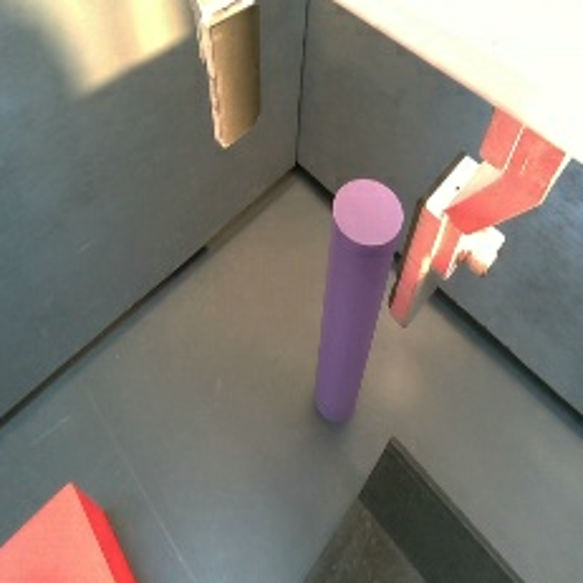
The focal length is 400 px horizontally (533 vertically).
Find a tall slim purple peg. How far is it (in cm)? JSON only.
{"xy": [354, 309], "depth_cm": 20.1}
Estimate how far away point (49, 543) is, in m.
0.21
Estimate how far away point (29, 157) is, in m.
0.29
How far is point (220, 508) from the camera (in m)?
0.26
